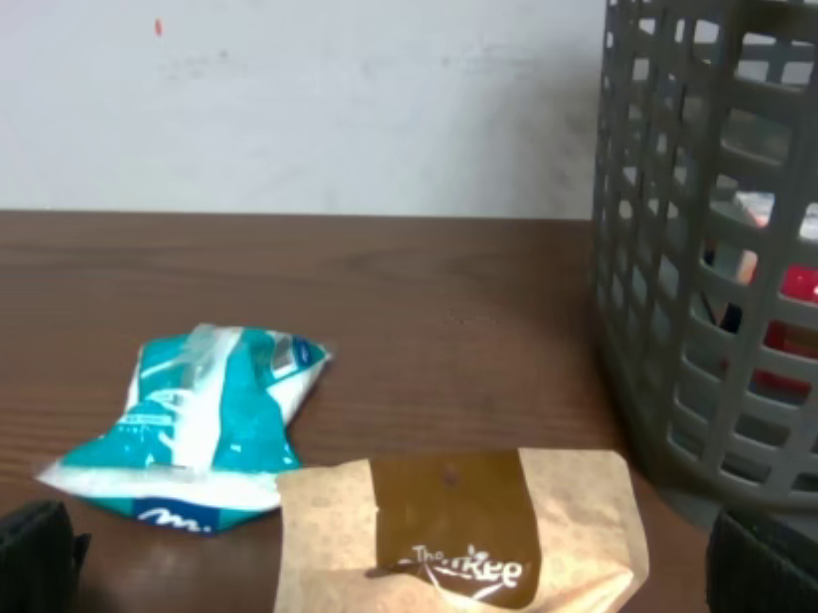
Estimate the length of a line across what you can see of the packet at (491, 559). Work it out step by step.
Real span ≈ 14.9 cm
Edge pixels: (283, 559), (647, 559)
Span in the image = 647 − 283 = 364 px
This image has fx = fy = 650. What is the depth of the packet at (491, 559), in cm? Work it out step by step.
Distance = focal length × real span / span in the image = 650 × 14.9 / 364 = 26.6 cm
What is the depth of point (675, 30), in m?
0.250
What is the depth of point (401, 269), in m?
0.534
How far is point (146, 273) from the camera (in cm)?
52.5
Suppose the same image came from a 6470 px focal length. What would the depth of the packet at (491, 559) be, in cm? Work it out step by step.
Distance = focal length × real span / span in the image = 6470 × 14.9 / 364 = 264.8 cm
